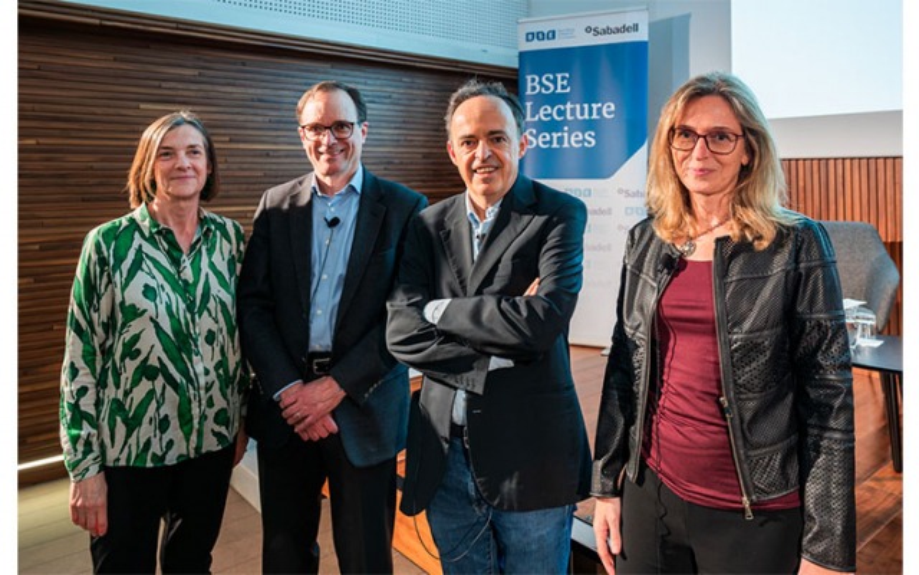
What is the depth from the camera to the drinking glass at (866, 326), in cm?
362.9
